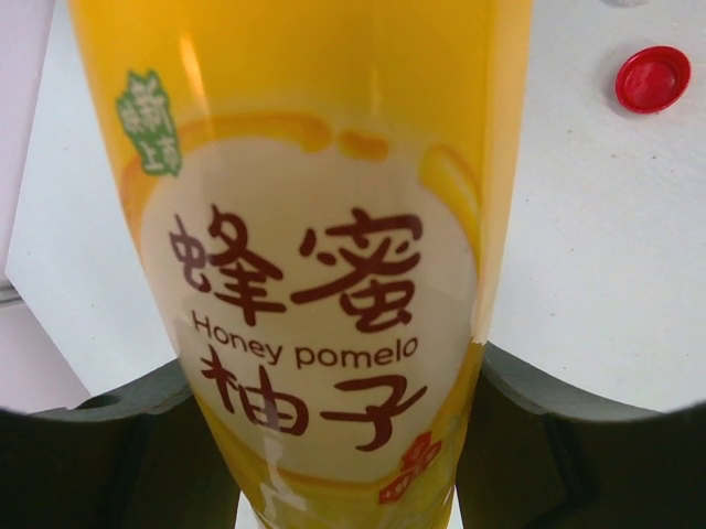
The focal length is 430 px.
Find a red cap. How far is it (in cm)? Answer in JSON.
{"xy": [653, 79], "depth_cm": 22.2}
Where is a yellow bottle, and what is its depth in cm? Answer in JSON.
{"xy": [312, 153], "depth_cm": 4.8}
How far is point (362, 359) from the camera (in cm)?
6.1
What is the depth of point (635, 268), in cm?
24.5
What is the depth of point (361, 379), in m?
0.063
